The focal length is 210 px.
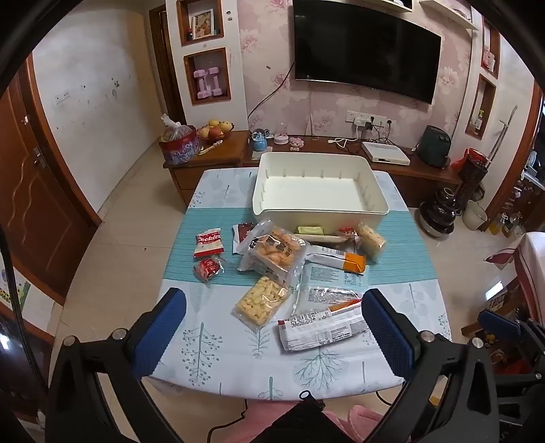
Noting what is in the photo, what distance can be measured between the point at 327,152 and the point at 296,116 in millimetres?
373

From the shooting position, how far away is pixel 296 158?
0.60m

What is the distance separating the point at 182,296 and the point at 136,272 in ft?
4.67

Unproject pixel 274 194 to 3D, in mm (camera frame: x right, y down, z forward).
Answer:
(10, -109, 606)

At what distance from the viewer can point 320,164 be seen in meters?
0.60

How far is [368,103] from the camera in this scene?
122.9 cm

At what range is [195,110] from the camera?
1.24m

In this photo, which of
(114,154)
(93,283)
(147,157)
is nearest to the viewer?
(93,283)

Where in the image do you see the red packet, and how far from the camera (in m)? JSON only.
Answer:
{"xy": [208, 242], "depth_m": 0.484}

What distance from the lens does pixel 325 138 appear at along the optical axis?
1.47 m

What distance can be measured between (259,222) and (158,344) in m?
0.40

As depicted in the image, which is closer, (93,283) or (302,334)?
(302,334)

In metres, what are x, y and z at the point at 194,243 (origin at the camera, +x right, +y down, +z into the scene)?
(-0.195, 0.029, 0.513)

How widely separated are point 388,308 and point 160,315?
0.356 feet

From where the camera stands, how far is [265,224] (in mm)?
440

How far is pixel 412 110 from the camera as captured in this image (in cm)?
118.9

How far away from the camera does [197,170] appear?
117.7 centimetres

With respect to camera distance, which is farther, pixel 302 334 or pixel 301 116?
pixel 301 116
